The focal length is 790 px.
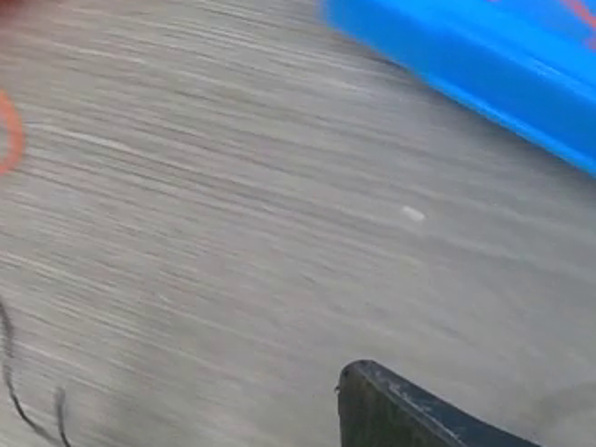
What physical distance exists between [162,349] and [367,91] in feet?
0.39

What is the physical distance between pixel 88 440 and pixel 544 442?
149 mm

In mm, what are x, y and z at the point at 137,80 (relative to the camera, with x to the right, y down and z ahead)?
(-63, -56, 306)

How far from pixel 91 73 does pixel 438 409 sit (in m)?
0.23

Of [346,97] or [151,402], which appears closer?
[151,402]

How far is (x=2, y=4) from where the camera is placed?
31.9 cm

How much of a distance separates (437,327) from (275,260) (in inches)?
2.30

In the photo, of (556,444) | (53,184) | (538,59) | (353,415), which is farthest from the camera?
(53,184)

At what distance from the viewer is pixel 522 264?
28.2 centimetres

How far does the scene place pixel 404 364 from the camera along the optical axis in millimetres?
272

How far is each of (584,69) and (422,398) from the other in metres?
0.15

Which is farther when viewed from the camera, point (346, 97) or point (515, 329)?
point (346, 97)

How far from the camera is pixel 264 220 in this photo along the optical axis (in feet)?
0.94

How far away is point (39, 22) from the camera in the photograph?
316mm

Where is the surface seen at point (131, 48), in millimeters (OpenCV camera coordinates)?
(-66, -70, 311)

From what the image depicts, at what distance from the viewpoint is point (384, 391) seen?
0.417 feet

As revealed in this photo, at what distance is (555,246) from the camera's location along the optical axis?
284mm

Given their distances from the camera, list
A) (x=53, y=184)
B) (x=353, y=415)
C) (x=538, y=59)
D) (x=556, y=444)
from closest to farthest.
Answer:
1. (x=353, y=415)
2. (x=538, y=59)
3. (x=556, y=444)
4. (x=53, y=184)

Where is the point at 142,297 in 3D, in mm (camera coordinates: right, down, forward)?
(-56, 27, 280)

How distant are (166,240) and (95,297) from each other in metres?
0.03

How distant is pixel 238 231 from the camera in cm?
28.7

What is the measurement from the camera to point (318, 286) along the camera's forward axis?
280mm
